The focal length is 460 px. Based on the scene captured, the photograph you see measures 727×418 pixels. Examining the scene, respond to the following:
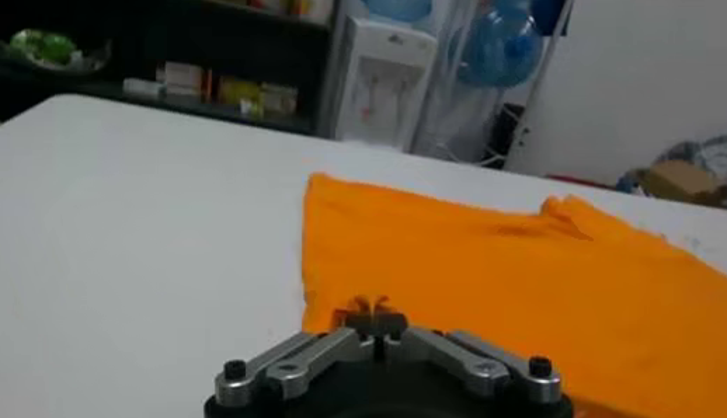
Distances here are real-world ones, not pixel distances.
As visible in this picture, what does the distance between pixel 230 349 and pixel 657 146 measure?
102.54 inches

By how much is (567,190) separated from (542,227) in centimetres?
20.6

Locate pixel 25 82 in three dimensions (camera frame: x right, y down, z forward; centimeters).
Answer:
(-115.9, -43.5, 153.4)

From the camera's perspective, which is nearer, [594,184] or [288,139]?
[288,139]

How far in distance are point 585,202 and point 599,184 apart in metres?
1.943

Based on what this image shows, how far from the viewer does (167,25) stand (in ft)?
5.839

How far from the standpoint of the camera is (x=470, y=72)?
5.692ft

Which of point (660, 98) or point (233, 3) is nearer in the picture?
point (233, 3)

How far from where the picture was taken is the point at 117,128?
22.29 inches

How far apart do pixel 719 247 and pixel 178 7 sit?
183.9 cm

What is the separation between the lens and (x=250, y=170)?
0.548m

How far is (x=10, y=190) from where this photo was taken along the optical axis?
0.403 m

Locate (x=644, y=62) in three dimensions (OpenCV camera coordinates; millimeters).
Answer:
(1291, -673, 2135)

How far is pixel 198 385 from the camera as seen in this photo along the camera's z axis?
273mm

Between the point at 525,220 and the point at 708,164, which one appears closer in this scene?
the point at 525,220

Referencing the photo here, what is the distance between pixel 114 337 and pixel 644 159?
103.91 inches

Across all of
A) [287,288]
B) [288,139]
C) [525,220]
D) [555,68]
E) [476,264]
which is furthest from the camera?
[555,68]

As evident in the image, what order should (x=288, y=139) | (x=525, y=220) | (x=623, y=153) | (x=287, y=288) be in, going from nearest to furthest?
(x=287, y=288) < (x=525, y=220) < (x=288, y=139) < (x=623, y=153)

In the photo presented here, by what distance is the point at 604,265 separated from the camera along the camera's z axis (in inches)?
20.82

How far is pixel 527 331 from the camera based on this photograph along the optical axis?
0.388 meters

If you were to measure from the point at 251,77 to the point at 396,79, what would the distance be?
637 millimetres

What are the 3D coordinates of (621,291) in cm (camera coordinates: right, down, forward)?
(26.9, 8.6, 48.7)

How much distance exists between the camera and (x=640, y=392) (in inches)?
13.97
